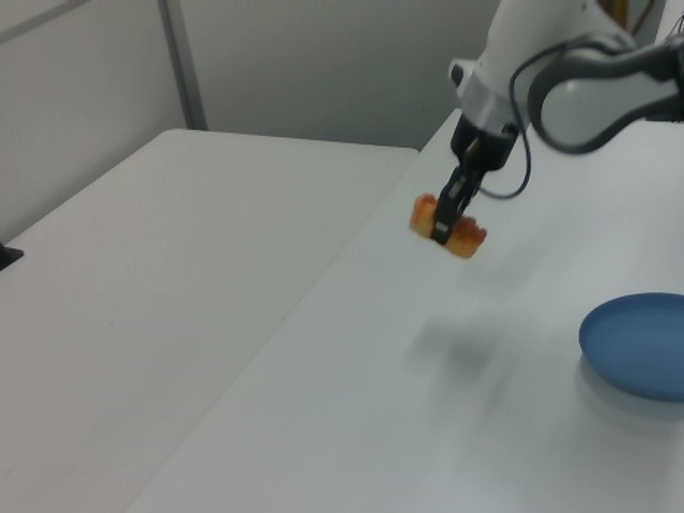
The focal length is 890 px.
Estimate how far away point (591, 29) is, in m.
0.963
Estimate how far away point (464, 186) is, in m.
1.105
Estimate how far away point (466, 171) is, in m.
1.095
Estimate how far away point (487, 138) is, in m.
1.060
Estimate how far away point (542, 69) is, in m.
0.995
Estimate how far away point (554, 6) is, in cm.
94.2
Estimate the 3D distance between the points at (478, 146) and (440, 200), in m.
0.082
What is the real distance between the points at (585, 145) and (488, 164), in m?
0.179
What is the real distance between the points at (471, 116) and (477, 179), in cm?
9.4
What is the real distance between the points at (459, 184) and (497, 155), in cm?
5.8
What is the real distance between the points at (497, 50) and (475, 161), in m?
0.140
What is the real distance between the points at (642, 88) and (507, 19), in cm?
18.1
